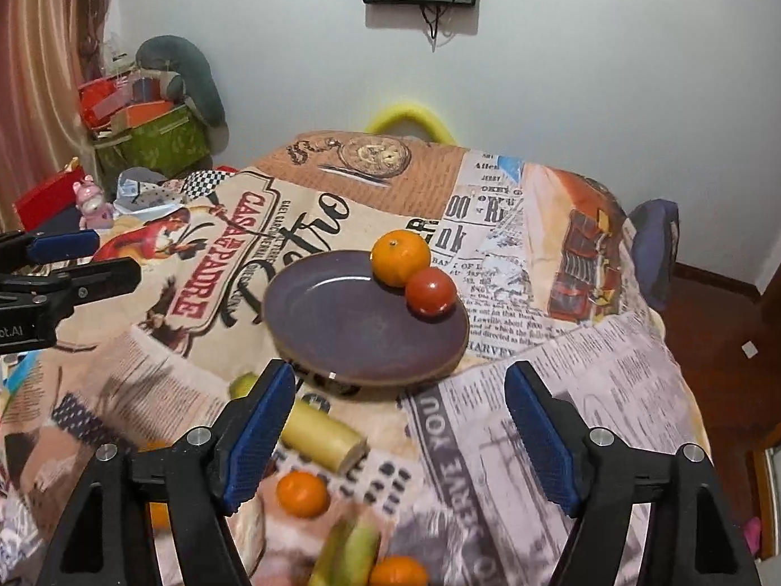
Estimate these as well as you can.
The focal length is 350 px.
Prompt: Does the red tomato at pixel (431, 291) have a width smaller than 11 centimetres? Yes or no?
Response: Yes

Prompt: Take the red tomato at pixel (431, 291) as the reference point: in the frame, is the banana up or down from it?
Response: Down

Prompt: If the robot picked up the dark purple plate at pixel (341, 324) and carried it over to the banana, would it move up or down in the image?
Response: Down

